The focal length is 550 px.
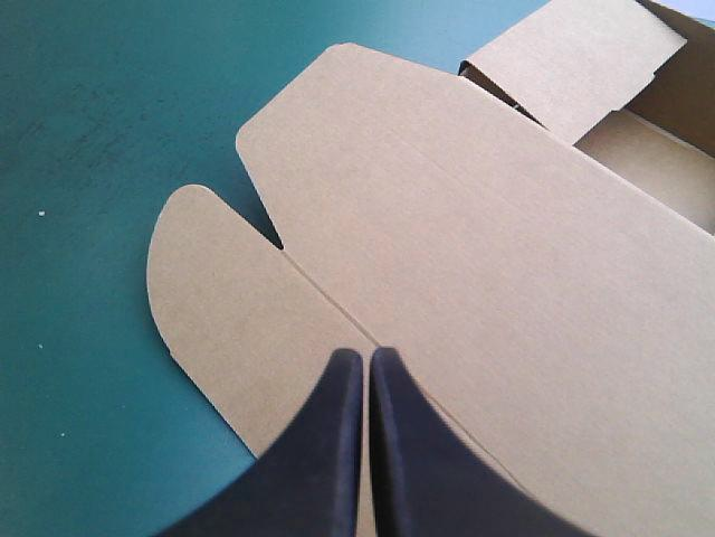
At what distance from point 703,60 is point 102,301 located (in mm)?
505

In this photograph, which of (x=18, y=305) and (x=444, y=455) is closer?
(x=444, y=455)

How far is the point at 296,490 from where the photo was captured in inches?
2.72

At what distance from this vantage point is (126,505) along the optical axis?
30.6 cm

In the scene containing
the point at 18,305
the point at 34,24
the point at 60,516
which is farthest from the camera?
the point at 34,24

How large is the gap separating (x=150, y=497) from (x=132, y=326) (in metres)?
0.108

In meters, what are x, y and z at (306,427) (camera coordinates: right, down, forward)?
(-0.008, 0.029, 0.086)

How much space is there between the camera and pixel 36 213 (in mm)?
409

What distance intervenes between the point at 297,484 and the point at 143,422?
0.297 meters

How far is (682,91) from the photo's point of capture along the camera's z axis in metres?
0.492

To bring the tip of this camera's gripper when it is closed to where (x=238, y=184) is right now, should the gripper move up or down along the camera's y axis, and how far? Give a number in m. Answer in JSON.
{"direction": "up", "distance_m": 0.079}

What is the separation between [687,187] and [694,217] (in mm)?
35

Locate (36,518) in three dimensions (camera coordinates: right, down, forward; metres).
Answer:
(-0.172, 0.148, 0.299)

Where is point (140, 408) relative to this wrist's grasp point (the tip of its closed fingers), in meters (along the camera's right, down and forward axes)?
(-0.131, 0.068, 0.213)

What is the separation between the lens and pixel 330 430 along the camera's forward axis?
85 millimetres

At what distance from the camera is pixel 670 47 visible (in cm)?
44.2

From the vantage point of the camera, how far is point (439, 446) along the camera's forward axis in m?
0.081

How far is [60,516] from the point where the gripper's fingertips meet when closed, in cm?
26.6

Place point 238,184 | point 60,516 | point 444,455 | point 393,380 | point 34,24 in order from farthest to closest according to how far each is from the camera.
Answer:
point 34,24 → point 238,184 → point 60,516 → point 393,380 → point 444,455

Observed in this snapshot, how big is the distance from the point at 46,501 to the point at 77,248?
16.7 cm

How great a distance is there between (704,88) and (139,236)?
18.88 inches

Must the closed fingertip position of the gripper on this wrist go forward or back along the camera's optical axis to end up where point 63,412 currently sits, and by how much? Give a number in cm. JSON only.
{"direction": "forward", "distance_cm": 20.9}

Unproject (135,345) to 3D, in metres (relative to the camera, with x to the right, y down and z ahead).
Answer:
(-0.142, 0.066, 0.358)

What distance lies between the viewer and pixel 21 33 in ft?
1.704

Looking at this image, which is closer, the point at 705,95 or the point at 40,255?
the point at 40,255

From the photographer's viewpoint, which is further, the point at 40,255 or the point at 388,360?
the point at 40,255

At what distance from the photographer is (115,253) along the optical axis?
0.395 meters
